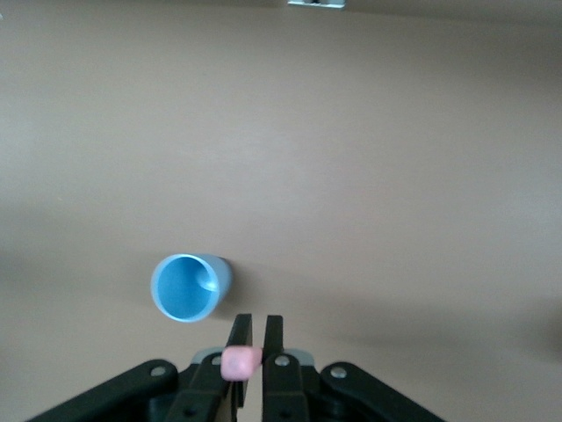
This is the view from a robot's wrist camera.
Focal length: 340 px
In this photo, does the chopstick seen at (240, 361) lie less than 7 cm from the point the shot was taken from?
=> nope
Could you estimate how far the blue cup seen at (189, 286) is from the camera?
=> 47.2 cm
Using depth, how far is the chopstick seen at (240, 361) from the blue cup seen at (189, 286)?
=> 38.1 cm
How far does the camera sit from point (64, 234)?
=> 53.0 cm
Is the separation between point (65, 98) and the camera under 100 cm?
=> yep
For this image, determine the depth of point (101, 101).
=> 52.6 cm
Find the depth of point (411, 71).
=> 47.1 cm
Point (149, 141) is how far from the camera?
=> 51.6 cm
